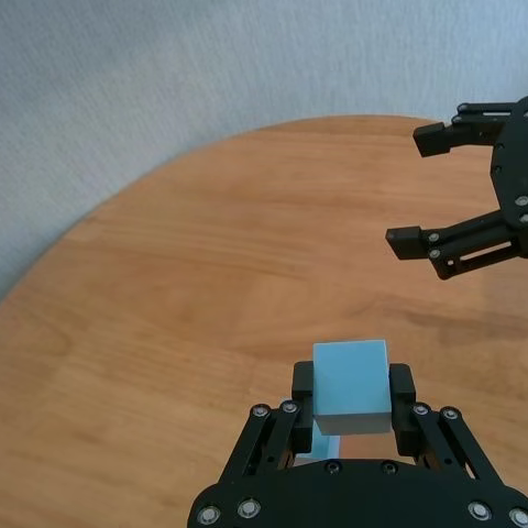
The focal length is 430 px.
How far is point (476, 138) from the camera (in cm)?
25.0
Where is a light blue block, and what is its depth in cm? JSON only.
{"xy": [350, 369], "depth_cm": 16.6}
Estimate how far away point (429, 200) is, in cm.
39.3
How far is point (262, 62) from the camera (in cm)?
52.7
